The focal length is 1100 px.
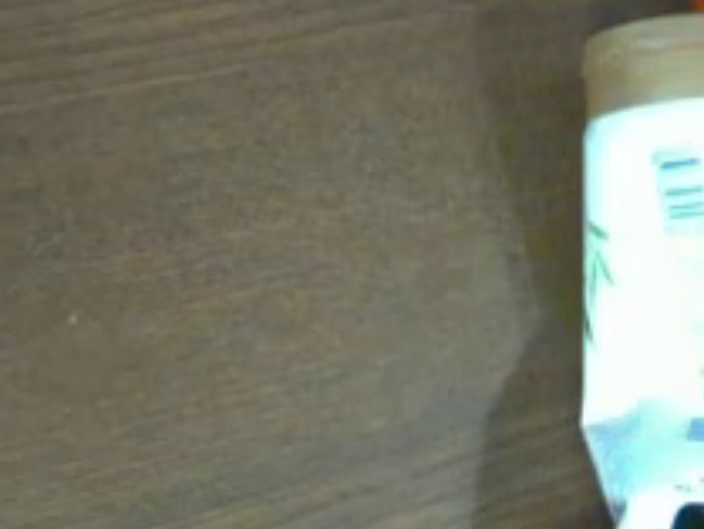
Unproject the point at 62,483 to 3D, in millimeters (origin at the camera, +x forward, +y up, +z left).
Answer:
(331, -67, 89)

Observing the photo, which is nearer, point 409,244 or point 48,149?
point 48,149

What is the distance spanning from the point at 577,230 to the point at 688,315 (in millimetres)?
48

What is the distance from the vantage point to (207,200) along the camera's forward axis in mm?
349

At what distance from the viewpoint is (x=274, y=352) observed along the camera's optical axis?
350 millimetres

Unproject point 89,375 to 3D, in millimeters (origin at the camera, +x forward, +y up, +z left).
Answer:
(336, -35, 82)

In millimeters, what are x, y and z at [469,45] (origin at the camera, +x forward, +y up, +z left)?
(375, 73, -38)

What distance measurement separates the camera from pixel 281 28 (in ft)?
1.183

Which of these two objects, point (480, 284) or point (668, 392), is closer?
point (668, 392)

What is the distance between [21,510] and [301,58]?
0.169 meters

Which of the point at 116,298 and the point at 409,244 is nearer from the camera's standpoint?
the point at 116,298

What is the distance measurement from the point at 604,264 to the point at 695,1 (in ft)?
0.334

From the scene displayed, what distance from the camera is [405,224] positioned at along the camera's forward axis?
1.192 feet

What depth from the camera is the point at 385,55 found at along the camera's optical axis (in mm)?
368

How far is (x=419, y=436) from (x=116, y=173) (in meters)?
0.126

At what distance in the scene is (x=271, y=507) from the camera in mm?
345

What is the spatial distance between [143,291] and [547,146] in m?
0.141

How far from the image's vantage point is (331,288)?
0.356 metres

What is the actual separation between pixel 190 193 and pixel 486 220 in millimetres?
96

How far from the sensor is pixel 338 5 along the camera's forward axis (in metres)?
0.366

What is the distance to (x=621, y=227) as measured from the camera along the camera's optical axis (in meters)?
0.349
